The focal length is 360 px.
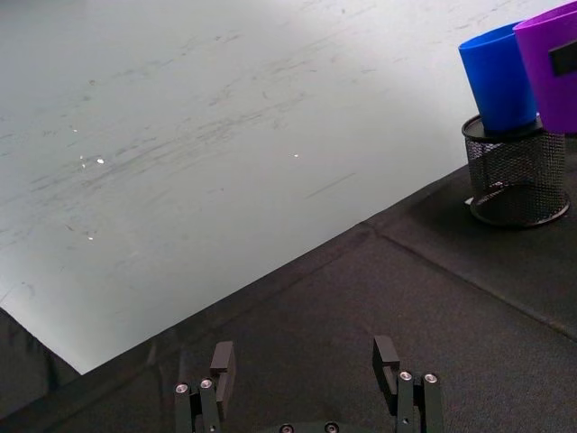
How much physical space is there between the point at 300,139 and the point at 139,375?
483 millimetres

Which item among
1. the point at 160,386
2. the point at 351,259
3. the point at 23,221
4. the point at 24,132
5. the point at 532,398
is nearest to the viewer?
the point at 532,398

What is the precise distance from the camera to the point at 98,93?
22.24 inches

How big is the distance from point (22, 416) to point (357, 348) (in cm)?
36.6

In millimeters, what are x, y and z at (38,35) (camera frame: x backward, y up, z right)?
(-520, 259, -372)

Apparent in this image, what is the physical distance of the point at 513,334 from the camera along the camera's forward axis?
0.251 m

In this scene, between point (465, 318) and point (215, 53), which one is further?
point (215, 53)

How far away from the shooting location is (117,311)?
2.247 ft

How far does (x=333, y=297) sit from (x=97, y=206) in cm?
46.7

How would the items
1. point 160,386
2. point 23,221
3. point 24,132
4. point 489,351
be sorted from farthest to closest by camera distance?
point 23,221
point 24,132
point 160,386
point 489,351

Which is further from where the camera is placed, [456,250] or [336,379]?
[456,250]

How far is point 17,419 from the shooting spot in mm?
374

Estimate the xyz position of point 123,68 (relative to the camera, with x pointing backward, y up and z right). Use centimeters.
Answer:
(-56.4, 22.9, -26.7)

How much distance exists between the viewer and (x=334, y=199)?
2.478ft

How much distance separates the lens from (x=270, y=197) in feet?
2.324

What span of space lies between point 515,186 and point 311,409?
0.270 m

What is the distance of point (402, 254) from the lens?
378mm

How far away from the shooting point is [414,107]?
0.745 metres

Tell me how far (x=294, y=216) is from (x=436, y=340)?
48.7 cm

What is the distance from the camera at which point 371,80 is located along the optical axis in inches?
27.47

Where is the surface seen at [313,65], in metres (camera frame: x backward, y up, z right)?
(-0.654, 0.268, 0.043)

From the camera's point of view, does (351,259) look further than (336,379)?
Yes

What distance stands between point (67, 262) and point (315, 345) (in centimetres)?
52.6
